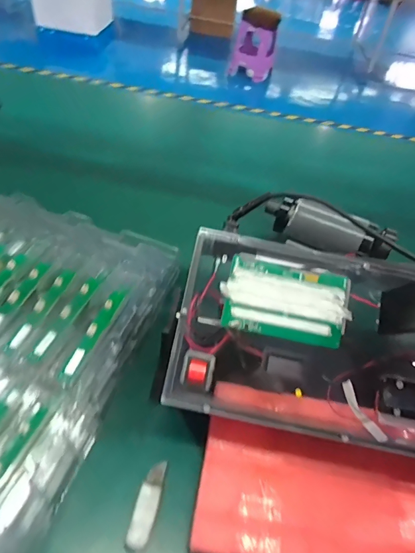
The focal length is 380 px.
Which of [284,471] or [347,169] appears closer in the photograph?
[284,471]

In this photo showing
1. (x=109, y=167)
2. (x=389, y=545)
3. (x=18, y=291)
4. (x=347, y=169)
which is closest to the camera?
(x=389, y=545)

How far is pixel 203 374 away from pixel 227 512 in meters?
0.154

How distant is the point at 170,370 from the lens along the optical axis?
1.378 feet

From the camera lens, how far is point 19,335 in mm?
451

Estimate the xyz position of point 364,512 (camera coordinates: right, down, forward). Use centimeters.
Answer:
(17.7, 26.6, 42.3)

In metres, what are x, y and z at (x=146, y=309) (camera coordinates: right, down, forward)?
(-0.084, 0.045, 0.525)

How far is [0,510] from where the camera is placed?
340 millimetres

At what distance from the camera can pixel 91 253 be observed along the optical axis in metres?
0.553

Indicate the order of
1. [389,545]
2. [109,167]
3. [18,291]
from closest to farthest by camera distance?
[389,545], [18,291], [109,167]

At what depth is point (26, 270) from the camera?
52.5 cm

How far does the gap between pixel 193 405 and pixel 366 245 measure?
44.6 cm

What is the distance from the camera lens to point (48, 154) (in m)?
0.949

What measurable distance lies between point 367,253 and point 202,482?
1.545 feet

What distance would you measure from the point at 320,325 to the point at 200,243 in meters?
0.167

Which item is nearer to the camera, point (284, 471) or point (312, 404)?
point (284, 471)

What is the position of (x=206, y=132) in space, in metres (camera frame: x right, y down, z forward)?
(-0.003, -0.421, 1.100)

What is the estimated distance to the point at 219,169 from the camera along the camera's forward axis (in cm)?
95.6

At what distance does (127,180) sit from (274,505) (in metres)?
0.827

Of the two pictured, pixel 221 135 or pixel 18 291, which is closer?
pixel 18 291

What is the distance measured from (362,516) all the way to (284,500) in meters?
0.089

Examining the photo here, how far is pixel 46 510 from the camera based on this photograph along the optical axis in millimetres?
392

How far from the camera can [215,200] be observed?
939mm
